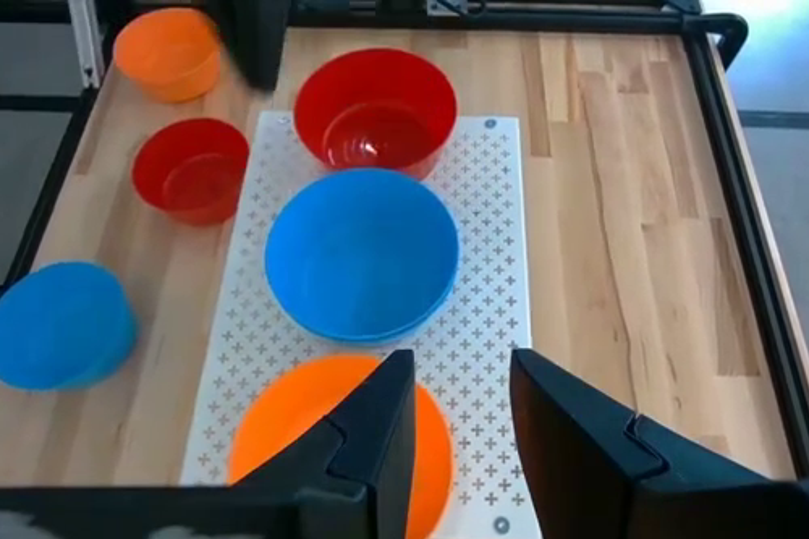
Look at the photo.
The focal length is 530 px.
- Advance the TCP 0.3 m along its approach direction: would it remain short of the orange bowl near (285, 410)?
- no
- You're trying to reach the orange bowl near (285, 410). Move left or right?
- left
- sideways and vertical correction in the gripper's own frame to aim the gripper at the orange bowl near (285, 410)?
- 0.091 m left, 0.115 m down
